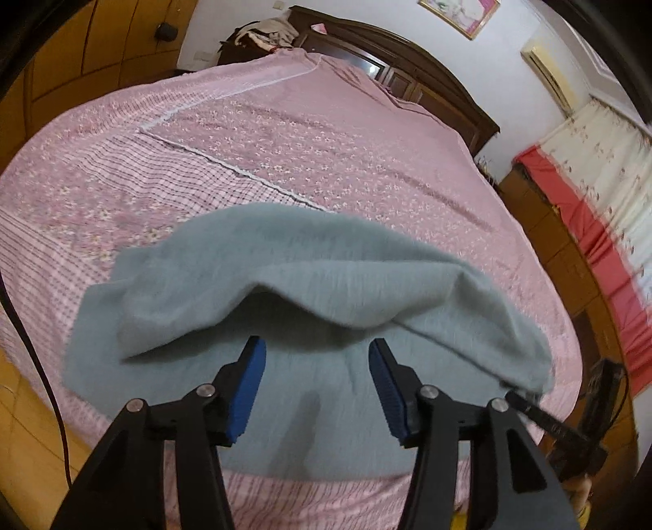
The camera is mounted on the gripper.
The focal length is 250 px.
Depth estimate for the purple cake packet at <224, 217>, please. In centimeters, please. No purple cake packet in view, so I can't say.
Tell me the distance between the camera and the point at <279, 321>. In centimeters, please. Roughly 17.3 cm from the viewpoint.
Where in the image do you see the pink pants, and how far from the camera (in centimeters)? I can't tell, because I don't see any pink pants.
